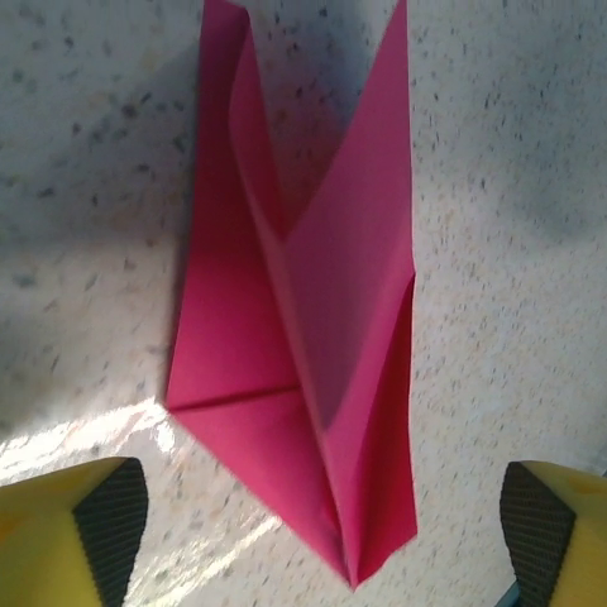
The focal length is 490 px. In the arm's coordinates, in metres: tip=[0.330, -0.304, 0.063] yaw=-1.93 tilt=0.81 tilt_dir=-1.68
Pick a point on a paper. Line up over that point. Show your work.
Paper: pixel (292, 355)
Where the gripper would land: (189, 398)
Offset right in the picture ≈ 0.034 m
Offset up in the picture ≈ 0.002 m
Picture right, in the arm's axes = (cos(yaw), sin(yaw)) = (cos(-1.93), sin(-1.93)) = (-0.352, -0.936)
Picture up, in the arm's axes = (-sin(yaw), cos(yaw)) = (0.936, -0.352)
Move = offset right · picture right + offset up · picture up = 0.034 · (-0.352, -0.936) + 0.002 · (0.936, -0.352) = (-0.010, -0.033) m
Target = tip + move = (0.330, -0.304) + (-0.010, -0.033) = (0.320, -0.337) m
Distance to move = √((-0.010)² + (-0.033)²) = 0.034 m
Lined up to begin with (within 0.02 m)? 0.034 ≥ 0.02, so no
